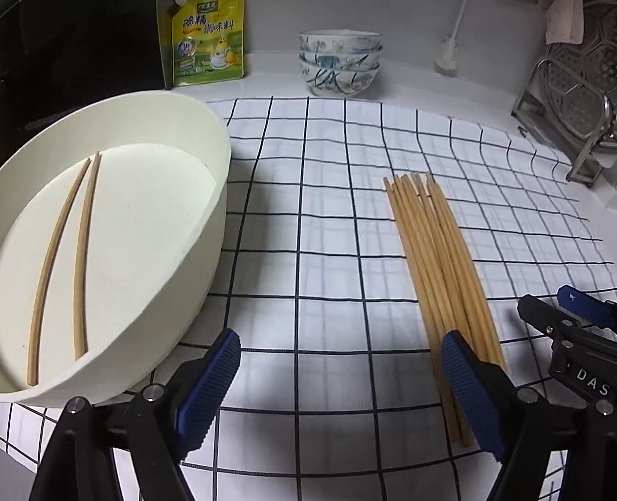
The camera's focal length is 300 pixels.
The checked cloth seen at (322, 229) and the surface at (515, 150) differ in depth, and the closer of them is the checked cloth seen at (322, 229).
A string stretched from the surface at (117, 358) to the checked cloth seen at (322, 229) would measure 18 cm.
The scene depth at the surface at (461, 45) is 39 cm.
The surface at (558, 462) lies at roughly 12 cm from the camera.
The surface at (382, 140) sits deeper in the scene than the surface at (208, 263), by 17 cm.
Of the surface at (416, 293) and the surface at (117, 358), nearest the camera position is the surface at (117, 358).
